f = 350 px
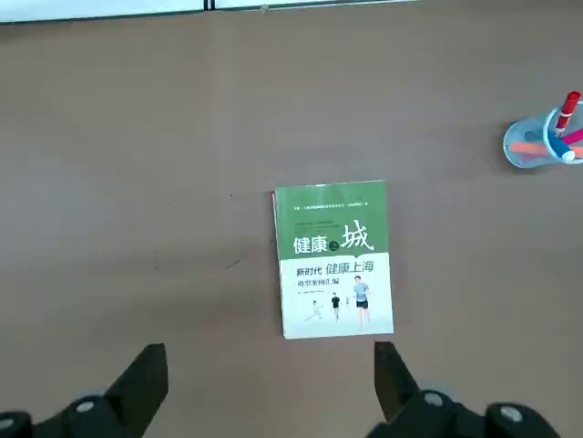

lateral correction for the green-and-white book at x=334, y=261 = Right.
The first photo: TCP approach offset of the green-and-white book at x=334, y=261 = 40 cm.
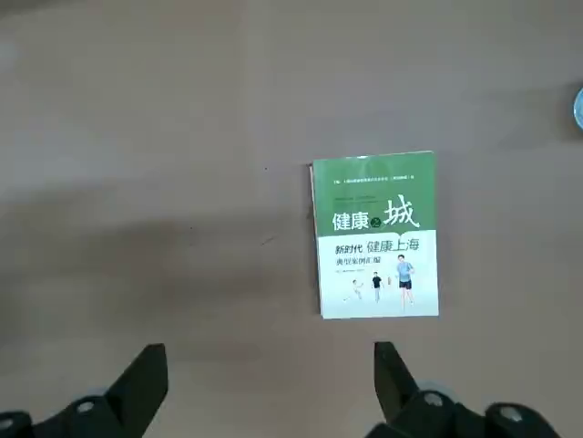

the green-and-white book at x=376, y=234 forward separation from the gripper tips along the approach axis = 36 cm.
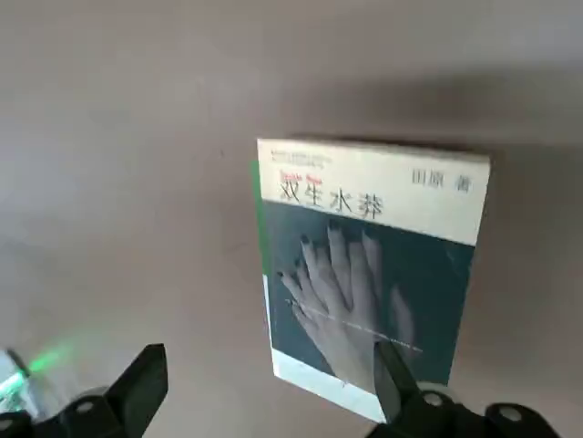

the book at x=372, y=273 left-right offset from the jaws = Right: 7 cm.
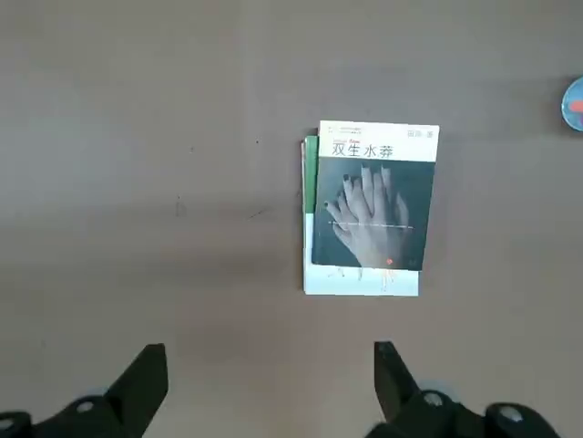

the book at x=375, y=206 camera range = 51 cm.
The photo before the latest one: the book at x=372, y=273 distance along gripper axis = 11 cm.
